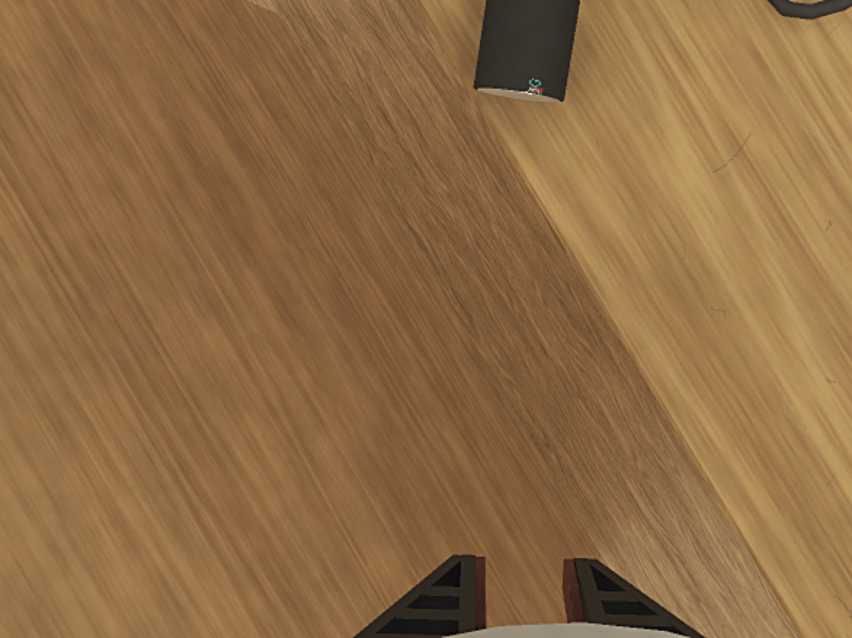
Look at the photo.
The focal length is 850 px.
three-part end effector move to the battery	9 mm to the right / 96 mm up / 172 mm forward.
TCP-closest the surface at <153, 616> or the surface at <579, 221>	The surface at <579, 221>.
end effector tip to the surface at <657, 159> distance	201 mm.
